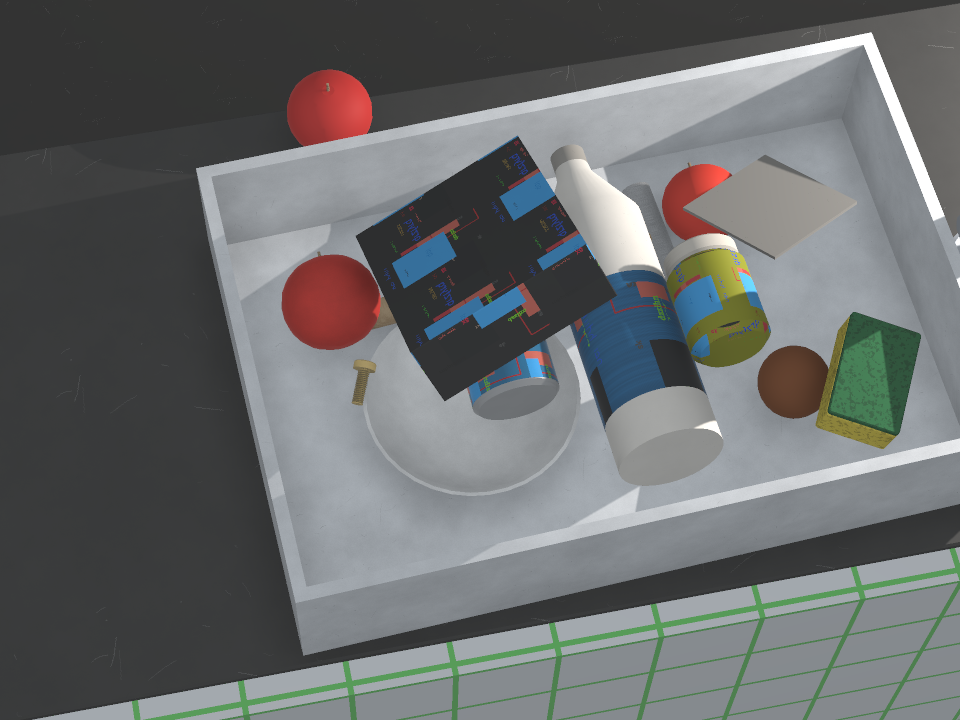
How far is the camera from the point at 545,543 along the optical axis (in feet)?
5.733

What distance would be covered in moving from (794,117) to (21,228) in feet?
2.305

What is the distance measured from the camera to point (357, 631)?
1.810m

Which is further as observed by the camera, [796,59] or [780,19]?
[780,19]

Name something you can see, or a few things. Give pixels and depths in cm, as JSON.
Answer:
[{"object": "sponge", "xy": [868, 380], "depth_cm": 185.7}, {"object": "tile", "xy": [770, 206], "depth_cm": 192.2}]

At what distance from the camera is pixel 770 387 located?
1891mm

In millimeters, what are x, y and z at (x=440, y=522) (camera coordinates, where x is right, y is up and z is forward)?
(-33, -136, 1880)

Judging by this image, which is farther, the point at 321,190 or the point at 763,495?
the point at 321,190

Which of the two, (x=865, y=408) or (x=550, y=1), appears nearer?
(x=865, y=408)

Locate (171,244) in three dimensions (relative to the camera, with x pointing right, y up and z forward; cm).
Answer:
(-27.4, 10.2, 199.9)

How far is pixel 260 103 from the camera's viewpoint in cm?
258.4

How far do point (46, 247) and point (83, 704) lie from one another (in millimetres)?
426

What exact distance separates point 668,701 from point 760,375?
56.3cm

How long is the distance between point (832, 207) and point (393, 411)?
41.1 cm

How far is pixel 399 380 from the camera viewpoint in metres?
1.922

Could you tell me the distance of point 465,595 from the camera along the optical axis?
1799 mm

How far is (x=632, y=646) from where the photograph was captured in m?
1.283

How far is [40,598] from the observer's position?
184.6 cm
